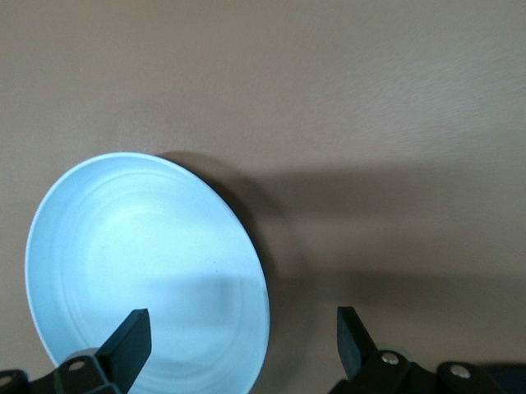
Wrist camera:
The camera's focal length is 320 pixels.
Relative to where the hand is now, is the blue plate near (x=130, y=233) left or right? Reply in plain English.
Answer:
I'd say left.
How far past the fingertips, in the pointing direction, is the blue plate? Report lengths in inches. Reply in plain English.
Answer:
Roughly 3.1 inches ahead of the tips.
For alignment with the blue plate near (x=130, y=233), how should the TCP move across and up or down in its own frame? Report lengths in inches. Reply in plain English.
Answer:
It's 3.5 inches to the left and 1.0 inches up in the gripper's frame.
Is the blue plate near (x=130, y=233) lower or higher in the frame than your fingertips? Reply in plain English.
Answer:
The blue plate near (x=130, y=233) is higher in the frame.
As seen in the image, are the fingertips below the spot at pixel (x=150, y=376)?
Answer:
No.
